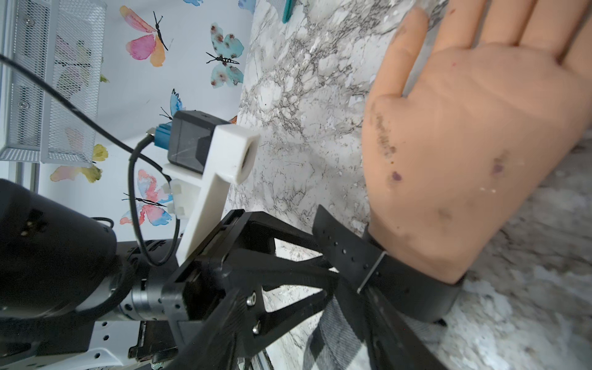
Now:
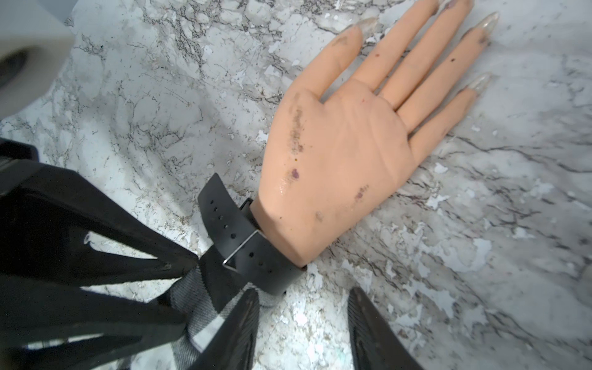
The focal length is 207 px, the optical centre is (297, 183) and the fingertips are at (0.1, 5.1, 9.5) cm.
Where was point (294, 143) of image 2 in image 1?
[385, 148]
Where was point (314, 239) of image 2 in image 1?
[451, 242]
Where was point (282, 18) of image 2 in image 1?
[347, 54]
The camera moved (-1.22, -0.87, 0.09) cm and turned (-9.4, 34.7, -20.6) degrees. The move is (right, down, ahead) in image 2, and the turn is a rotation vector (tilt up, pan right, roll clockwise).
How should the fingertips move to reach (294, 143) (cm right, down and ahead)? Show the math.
In image 1: (385, 148)
Lens distortion: small, but non-square pixels can throw off triangulation
Depth by eye ≈ 11.3 cm
Right of the camera ≈ -0.1 cm
Down from the camera ≈ -2.0 cm
Offset = (right, down, depth) - fingertips = (-0.1, -2.0, 11.3) - (0.1, 5.1, 9.5) = (-0.2, -7.1, 1.8) cm
Between the fingers? no
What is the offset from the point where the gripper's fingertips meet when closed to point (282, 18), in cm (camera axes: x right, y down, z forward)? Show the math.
In image 1: (347, 54)
Lens distortion: small
Without the rotation = (347, 54) rotated by (9.4, -34.7, 20.6) degrees = (273, 12)
Shift in x = 273 - 282 = -9 px, too small to triangulate
Depth by eye ≈ 20.1 cm
Right of the camera ≈ -1.5 cm
Down from the camera ≈ -14.9 cm
Offset = (right, down, depth) - fingertips = (-1.5, -14.9, 20.1) - (0.1, 5.1, 9.5) = (-1.6, -20.0, 10.6) cm
Between the fingers? no
